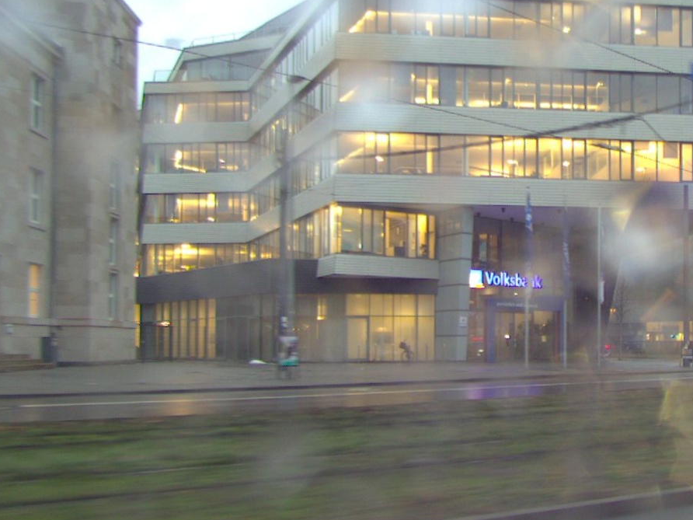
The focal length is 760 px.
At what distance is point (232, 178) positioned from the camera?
59776 millimetres

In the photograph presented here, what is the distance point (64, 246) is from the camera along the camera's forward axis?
32.9 m

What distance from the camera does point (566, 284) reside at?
31.1 meters

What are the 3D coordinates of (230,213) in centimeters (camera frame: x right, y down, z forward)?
(-840, -326, 5955)

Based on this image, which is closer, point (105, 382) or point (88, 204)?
point (105, 382)

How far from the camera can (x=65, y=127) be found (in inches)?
1317

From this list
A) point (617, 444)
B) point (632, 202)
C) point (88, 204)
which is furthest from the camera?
point (632, 202)

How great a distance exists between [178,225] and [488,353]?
93.8ft

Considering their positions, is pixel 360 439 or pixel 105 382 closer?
pixel 360 439

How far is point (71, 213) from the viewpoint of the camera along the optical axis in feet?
109

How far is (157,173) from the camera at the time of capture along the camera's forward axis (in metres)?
61.3

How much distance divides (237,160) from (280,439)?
169 ft

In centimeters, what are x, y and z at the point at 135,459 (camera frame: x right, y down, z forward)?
(-228, 211, 867)

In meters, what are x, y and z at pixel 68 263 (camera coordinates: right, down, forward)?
(-10.99, 0.20, 32.92)

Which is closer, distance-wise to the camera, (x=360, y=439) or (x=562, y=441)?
(x=562, y=441)

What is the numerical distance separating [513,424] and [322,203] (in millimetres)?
32934

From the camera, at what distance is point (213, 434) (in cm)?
1024

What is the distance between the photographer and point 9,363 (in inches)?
1050

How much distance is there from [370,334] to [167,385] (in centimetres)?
2493

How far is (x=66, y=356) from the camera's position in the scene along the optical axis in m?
32.5

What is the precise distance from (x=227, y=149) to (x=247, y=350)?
24976mm

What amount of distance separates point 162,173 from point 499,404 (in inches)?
1983

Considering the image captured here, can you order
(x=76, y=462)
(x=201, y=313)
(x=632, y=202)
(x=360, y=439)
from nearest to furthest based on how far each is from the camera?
(x=76, y=462), (x=360, y=439), (x=632, y=202), (x=201, y=313)
